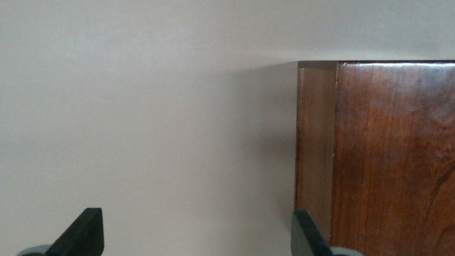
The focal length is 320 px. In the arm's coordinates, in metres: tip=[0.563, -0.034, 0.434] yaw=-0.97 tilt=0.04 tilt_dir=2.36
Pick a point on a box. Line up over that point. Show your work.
Box: pixel (389, 168)
Where the gripper would land: (220, 116)
Error right in the picture ≈ 0.210 m
Error up in the picture ≈ -0.040 m
Picture right, in the arm's axes = (cos(yaw), sin(yaw)) = (cos(-0.97), sin(-0.97)) = (0.565, -0.825)
Picture up, in the arm's axes = (-sin(yaw), cos(yaw)) = (0.825, 0.565)
Move = error right × picture right + error up × picture up = 0.210 × (0.565, -0.825) + (-0.040) × (0.825, 0.565) = (0.086, -0.196) m
Target = tip + move = (0.563, -0.034) + (0.086, -0.196) = (0.649, -0.230) m
Length of the move = √(0.086² + (-0.196)²) = 0.214 m
Lined up to begin with (within 0.02 m)? 0.214 ≥ 0.02, so no
